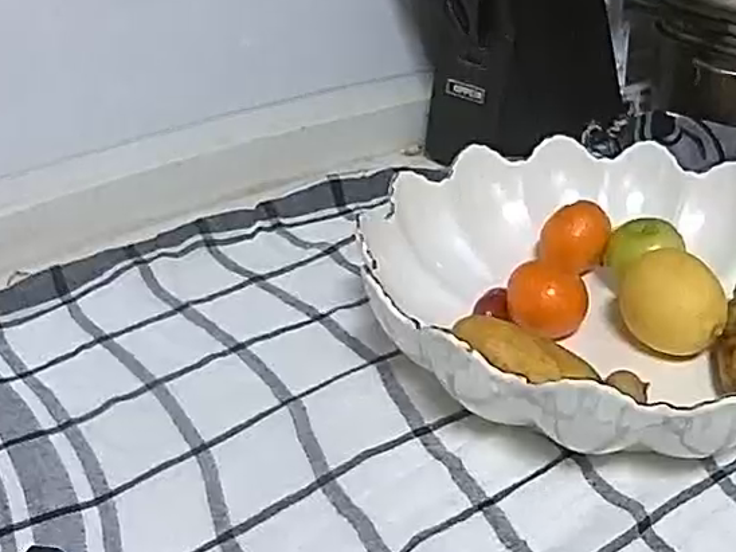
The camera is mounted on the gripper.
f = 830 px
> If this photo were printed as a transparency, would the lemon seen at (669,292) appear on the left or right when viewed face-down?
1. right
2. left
2.
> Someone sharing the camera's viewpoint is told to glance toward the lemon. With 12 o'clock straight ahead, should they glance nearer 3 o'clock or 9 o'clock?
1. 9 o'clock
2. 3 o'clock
2.
